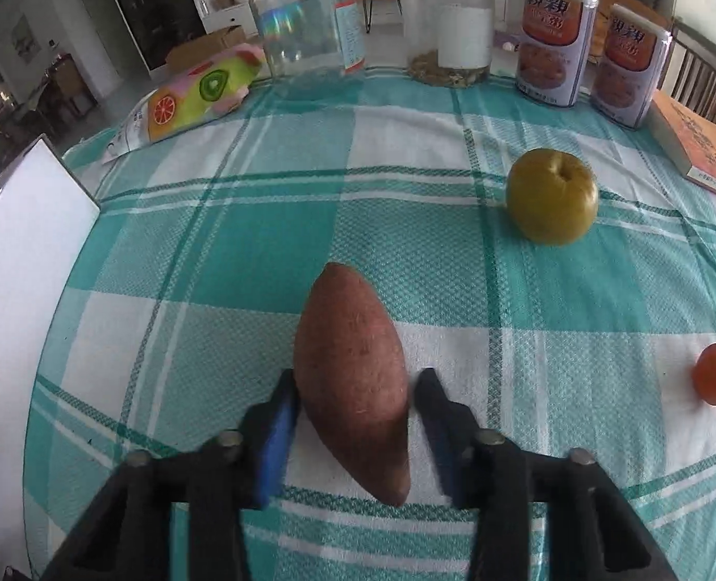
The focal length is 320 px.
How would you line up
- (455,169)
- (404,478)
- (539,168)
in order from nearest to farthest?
(404,478)
(539,168)
(455,169)

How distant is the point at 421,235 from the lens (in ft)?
0.513

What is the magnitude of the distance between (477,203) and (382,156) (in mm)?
67

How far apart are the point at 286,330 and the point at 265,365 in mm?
19

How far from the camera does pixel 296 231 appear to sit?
168 mm

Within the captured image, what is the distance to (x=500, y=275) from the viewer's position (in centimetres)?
14.1

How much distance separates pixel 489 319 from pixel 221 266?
138 millimetres

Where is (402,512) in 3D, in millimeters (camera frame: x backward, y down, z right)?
(-98, 83, 17)

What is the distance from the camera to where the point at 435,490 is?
10.1 cm

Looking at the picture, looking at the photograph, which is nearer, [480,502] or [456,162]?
[480,502]

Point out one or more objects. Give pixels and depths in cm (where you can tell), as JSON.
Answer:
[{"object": "reddish-brown sweet potato", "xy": [353, 369], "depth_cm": 9.4}, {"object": "fruit-print bag", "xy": [197, 99], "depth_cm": 23.2}, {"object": "book", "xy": [707, 156]}, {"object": "glass jar", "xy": [309, 36]}, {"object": "green apple", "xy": [552, 196], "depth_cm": 11.6}, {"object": "clear canister", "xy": [449, 34]}]

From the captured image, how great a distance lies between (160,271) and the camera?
0.170 m

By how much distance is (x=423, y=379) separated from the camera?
11.2cm

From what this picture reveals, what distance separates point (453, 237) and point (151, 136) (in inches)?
11.91

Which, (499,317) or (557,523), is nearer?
(557,523)

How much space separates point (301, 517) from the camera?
10.1cm

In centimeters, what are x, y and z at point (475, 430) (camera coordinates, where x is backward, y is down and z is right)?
(-8.1, 4.0, 3.3)

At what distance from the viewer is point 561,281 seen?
0.442 ft
